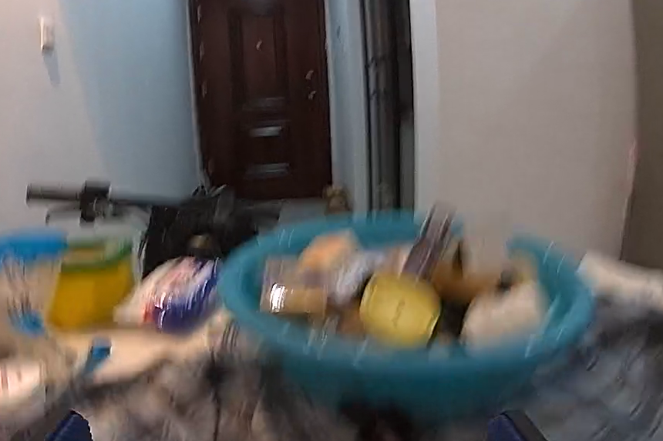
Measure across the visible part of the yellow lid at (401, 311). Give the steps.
Real size ≈ 5.8 cm
Opposite edges: (362, 298), (436, 323)
Apparent size = √((436 − 362)² + (323 − 298)²) = 78 px
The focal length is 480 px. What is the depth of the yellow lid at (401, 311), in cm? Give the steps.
Distance = focal length × real size / apparent size = 480 × 5.8 / 78 = 35.7 cm
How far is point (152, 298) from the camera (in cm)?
55.8
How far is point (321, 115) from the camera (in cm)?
403.1
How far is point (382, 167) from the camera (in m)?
2.909
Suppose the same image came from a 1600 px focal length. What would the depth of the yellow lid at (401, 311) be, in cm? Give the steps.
Distance = focal length × real size / apparent size = 1600 × 5.8 / 78 = 119.0 cm
